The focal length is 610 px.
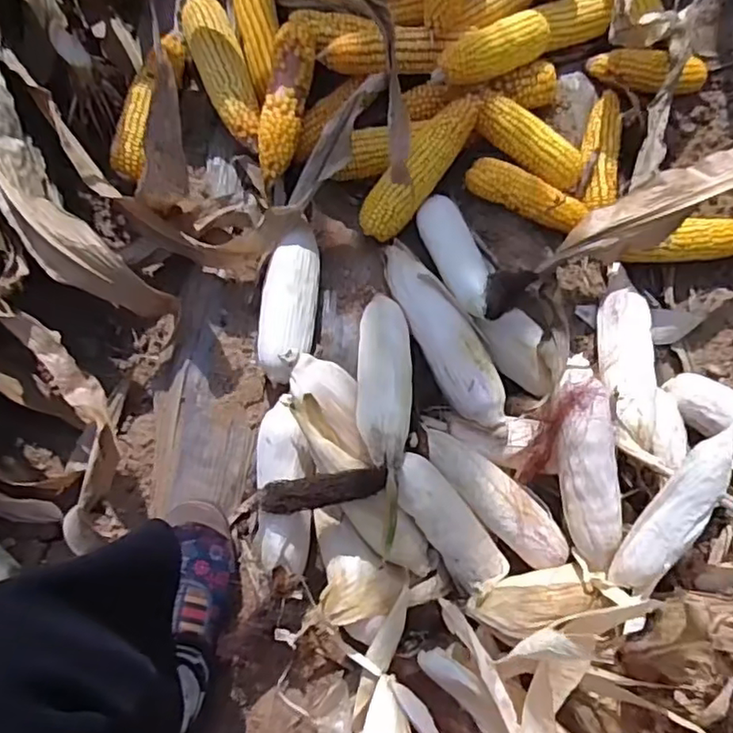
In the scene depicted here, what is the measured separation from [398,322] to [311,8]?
1.324ft

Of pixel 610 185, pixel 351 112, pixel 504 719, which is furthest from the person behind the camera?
pixel 610 185

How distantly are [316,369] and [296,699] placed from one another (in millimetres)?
355

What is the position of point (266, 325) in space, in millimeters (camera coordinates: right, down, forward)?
(-109, -44, 672)

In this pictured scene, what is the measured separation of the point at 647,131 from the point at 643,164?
7.3cm

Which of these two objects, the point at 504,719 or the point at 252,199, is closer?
the point at 504,719

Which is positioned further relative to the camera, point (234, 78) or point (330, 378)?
point (234, 78)

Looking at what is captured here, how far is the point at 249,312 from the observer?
0.714 m

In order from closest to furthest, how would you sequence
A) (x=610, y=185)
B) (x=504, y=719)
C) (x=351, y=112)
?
(x=504, y=719), (x=351, y=112), (x=610, y=185)

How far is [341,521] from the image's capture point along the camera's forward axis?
62.7 cm

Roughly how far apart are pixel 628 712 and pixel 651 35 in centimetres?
75.1

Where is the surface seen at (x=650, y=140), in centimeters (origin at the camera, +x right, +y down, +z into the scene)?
(32.3, -25.6, 69.7)

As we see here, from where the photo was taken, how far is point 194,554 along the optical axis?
0.611 m

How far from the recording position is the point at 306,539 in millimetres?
634

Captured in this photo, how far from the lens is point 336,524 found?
0.631 m

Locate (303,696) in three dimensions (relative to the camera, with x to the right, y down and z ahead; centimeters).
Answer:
(-6.8, 35.6, 64.5)

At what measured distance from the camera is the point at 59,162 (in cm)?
73.0

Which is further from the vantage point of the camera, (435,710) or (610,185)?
(610,185)

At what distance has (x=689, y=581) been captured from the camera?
583 millimetres

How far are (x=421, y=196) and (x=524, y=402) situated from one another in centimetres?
26.1

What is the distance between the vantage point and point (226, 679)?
24.89 inches

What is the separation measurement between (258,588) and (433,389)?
0.285 m

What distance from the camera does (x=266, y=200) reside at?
716 mm
